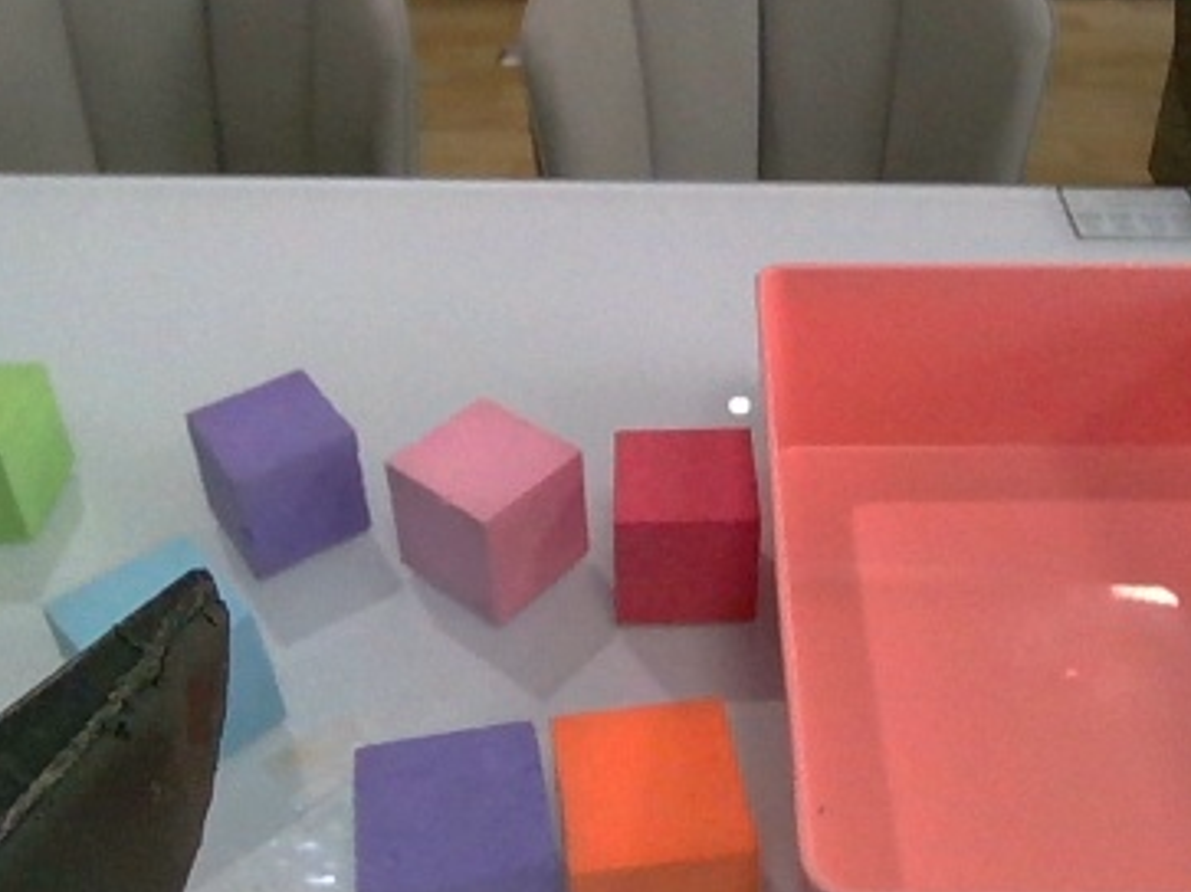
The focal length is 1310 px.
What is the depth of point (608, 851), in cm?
40.2
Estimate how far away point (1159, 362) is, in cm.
62.8
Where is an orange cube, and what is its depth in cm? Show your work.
Position in the image: (664, 854)
Opposite edges: (566, 849), (752, 829)
Size in pixels = sqrt((752 - 566)^2 + (849 - 829)^2) = 187 px
Real size: about 5.8 cm
Distance from the camera = focal length * real size / size in pixels = 1310 * 5.8 / 187 = 40.6 cm
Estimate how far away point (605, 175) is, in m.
1.056
